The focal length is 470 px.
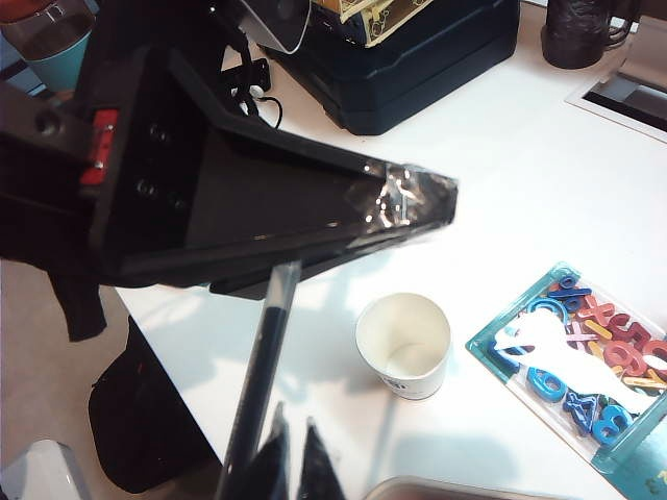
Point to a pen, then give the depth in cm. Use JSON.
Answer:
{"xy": [267, 353], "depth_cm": 12.5}

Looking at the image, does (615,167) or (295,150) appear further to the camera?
(615,167)

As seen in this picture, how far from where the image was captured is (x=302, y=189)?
0.404 ft

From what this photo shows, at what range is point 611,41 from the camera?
1.983 feet

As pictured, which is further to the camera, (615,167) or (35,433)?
(35,433)

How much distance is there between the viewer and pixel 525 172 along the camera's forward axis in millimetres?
531

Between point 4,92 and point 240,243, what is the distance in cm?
6.1

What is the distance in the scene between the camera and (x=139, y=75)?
0.387ft

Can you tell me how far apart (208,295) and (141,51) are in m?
0.438

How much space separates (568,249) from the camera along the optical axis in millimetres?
464

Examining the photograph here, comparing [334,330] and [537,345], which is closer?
[537,345]

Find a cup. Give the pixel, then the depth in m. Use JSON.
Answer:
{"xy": [403, 343], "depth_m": 0.437}

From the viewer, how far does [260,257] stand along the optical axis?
0.119 m

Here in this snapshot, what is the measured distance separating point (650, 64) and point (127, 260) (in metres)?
0.668

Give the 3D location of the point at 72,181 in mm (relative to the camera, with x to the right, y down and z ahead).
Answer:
(-66, -16, 117)

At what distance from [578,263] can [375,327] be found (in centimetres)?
21.3

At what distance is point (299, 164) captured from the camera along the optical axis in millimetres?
125

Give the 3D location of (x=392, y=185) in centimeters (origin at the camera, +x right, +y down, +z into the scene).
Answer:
(1.3, -1.6, 11.9)

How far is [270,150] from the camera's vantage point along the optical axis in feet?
0.408
